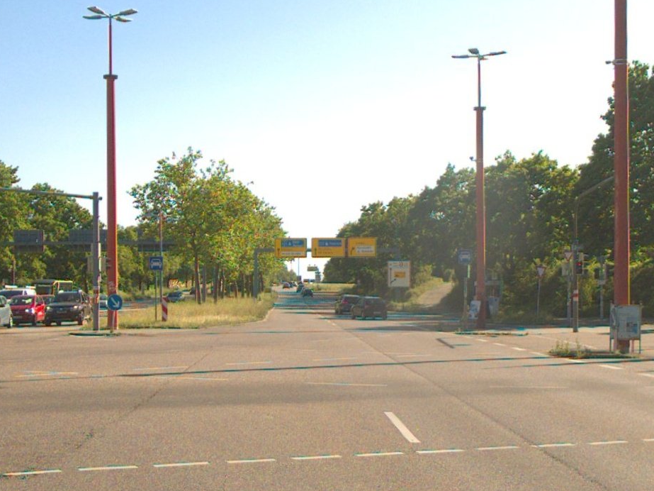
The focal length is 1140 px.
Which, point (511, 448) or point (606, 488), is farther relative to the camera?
point (511, 448)

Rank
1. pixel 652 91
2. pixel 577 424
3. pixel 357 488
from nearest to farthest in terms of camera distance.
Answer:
pixel 357 488 → pixel 577 424 → pixel 652 91

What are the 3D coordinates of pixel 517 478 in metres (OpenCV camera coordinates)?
(1.67, 1.94, 10.02)

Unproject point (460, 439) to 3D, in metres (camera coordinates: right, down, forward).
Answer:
(1.48, 2.03, 12.61)

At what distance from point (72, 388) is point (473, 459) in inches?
358

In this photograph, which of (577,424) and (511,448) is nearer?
(511,448)

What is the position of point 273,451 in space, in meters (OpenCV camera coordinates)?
(-0.54, 2.00, 11.55)

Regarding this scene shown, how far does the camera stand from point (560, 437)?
12.9m

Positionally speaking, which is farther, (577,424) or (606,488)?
(577,424)

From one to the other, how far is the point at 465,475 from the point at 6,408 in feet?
25.0

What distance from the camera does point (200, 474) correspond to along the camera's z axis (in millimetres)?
10027

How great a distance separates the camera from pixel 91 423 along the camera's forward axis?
1357 centimetres

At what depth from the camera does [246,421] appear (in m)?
14.0

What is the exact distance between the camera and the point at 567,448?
1186cm

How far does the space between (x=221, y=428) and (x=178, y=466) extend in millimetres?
2690

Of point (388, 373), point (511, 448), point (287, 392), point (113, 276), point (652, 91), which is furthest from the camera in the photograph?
point (652, 91)

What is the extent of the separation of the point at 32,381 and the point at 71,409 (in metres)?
4.81

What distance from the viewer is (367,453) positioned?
11.5 metres

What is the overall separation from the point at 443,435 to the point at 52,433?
14.5 feet

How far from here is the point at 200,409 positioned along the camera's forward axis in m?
15.3

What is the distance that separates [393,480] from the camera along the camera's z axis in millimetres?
9779

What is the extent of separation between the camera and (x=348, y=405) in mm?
16136

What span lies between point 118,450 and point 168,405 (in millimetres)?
4356
